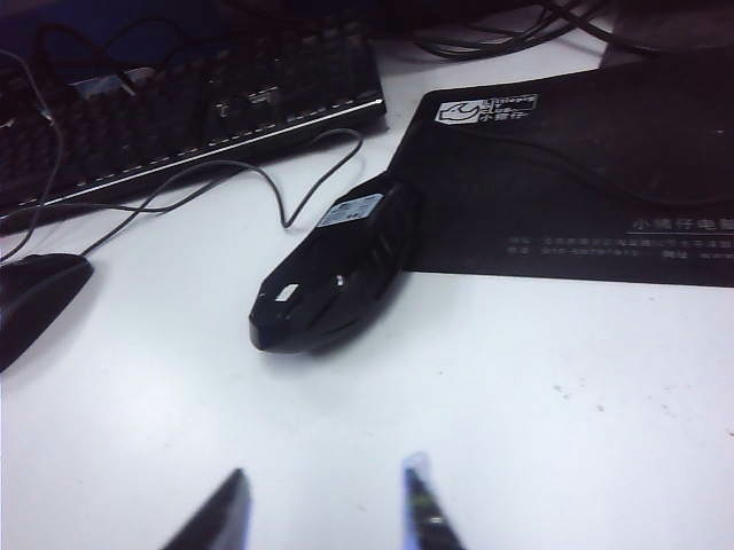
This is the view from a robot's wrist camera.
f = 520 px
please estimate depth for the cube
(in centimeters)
Not in the image
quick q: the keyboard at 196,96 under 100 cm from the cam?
Yes
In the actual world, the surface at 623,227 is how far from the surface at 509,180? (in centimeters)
Around 7.7 cm
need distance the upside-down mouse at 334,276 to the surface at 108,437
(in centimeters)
Around 14.3 cm
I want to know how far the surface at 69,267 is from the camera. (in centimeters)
Around 35.4 cm
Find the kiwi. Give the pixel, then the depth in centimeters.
Not in this picture
